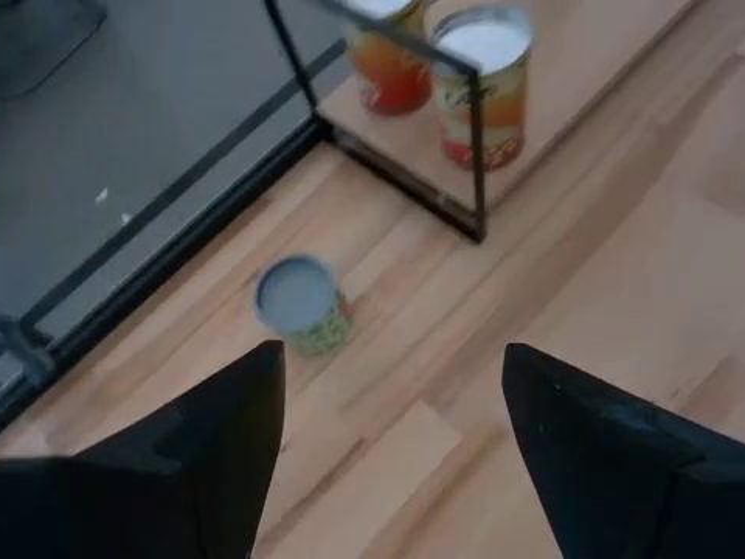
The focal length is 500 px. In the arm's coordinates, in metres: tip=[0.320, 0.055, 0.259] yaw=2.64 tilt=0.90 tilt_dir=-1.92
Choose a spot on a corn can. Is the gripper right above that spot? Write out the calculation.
Corn can: pixel (391, 69)
Going straight down, the gripper lands at: (451, 515)
Gap right in the picture ≈ -0.014 m
Gap up in the picture ≈ 0.316 m
Picture right, in the arm's axes = (cos(yaw), sin(yaw)) = (cos(2.64), sin(2.64)) = (-0.877, 0.481)
Picture up, in the arm's axes = (-sin(yaw), cos(yaw)) = (-0.481, -0.877)
Move = gap right × picture right + gap up × picture up = -0.014 × (-0.877, 0.481) + 0.316 × (-0.481, -0.877) = (-0.140, -0.284) m
Target = tip + move = (0.320, 0.055) + (-0.140, -0.284) = (0.180, -0.229) m
Length of the move = √((-0.140)² + (-0.284)²) = 0.317 m
Lined up (within 0.02 m)? 0.317 ≥ 0.02, so no
